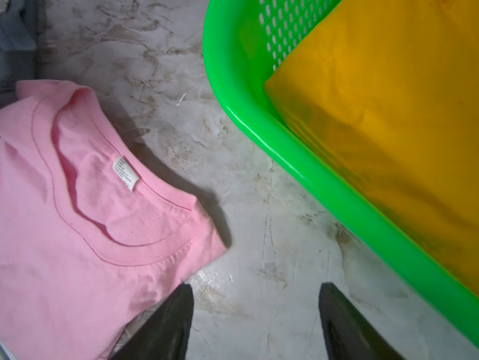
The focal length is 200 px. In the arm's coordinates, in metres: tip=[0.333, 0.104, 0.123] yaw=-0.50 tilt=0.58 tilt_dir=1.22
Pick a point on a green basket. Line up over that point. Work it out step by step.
Green basket: pixel (254, 31)
Going straight down, the gripper lands at: (269, 246)
Gap right in the image ≈ -0.006 m
Gap up in the image ≈ 0.151 m
Image right, in the arm's axes = (cos(yaw), sin(yaw)) = (cos(-0.50), sin(-0.50)) = (0.878, -0.479)
Image up, in the arm's axes = (-sin(yaw), cos(yaw)) = (0.479, 0.878)
Move = gap right × image right + gap up × image up = -0.006 × (0.878, -0.479) + 0.151 × (0.479, 0.878) = (0.067, 0.135) m
Goal = tip + move = (0.333, 0.104) + (0.067, 0.135) = (0.400, 0.239) m
Length of the move = √(0.067² + 0.135²) = 0.151 m
Lined up before moving (within 0.02 m)? 0.151 ≥ 0.02, so no
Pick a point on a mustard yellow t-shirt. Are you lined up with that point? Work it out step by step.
Mustard yellow t-shirt: pixel (409, 89)
Going straight down, the gripper lands at: (269, 246)
Gap right in the image ≈ 0.121 m
Gap up in the image ≈ 0.130 m
Image right, in the arm's axes = (cos(yaw), sin(yaw)) = (cos(-0.50), sin(-0.50)) = (0.878, -0.479)
Image up, in the arm's axes = (-sin(yaw), cos(yaw)) = (0.479, 0.878)
Move = gap right × image right + gap up × image up = 0.121 × (0.878, -0.479) + 0.130 × (0.479, 0.878) = (0.169, 0.056) m
Goal = tip + move = (0.333, 0.104) + (0.169, 0.056) = (0.502, 0.160) m
Length of the move = √(0.169² + 0.056²) = 0.178 m
Lined up (within 0.02 m)? 0.178 ≥ 0.02, so no
